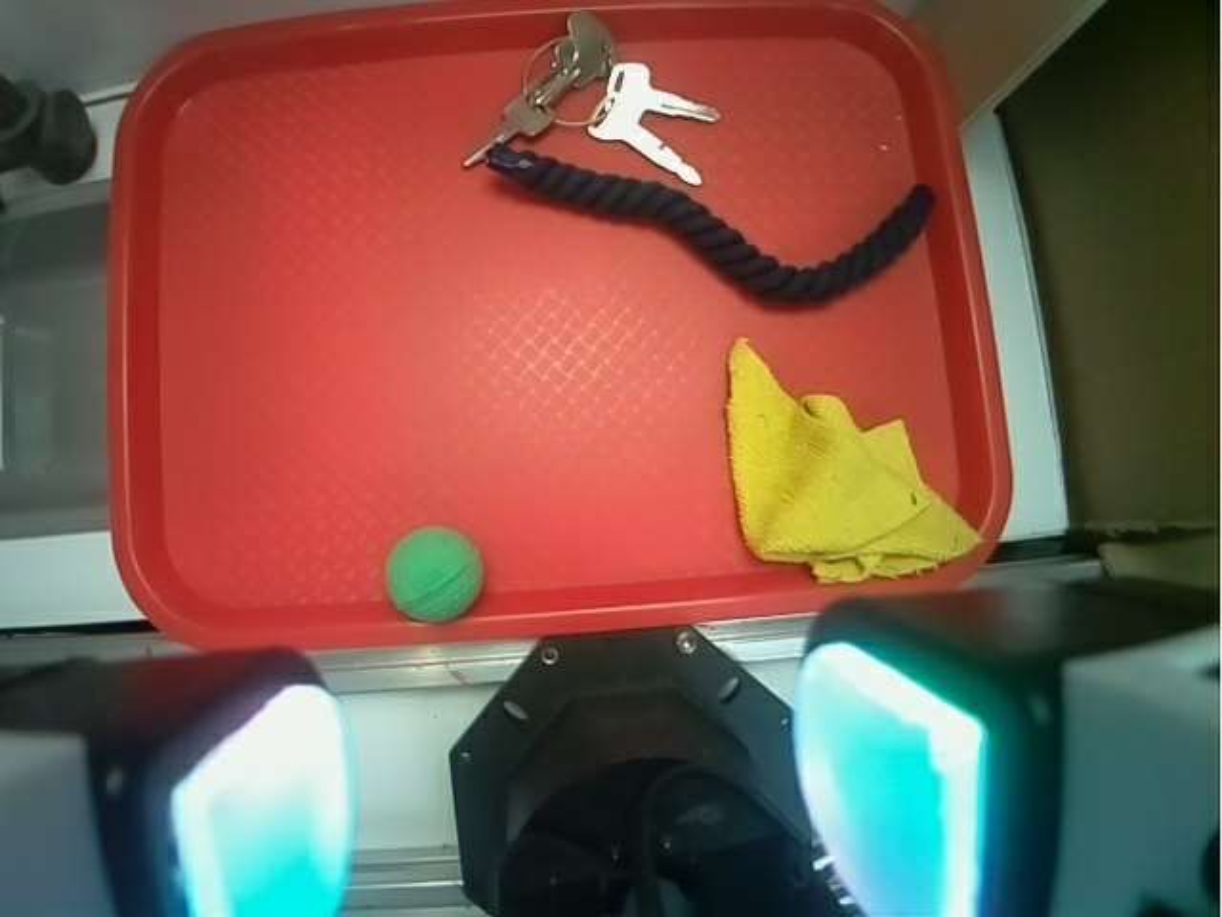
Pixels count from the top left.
[INFO] farther from lens, the red plastic tray near 306,344 or the green rubber ball near 436,575: the red plastic tray
[INFO] width (the green rubber ball near 436,575): 39 millimeters
[INFO] the red plastic tray near 306,344 distance from the green rubber ball near 436,575: 129 millimeters
[INFO] depth reading for the soft yellow terry cloth near 835,482: 269 millimeters
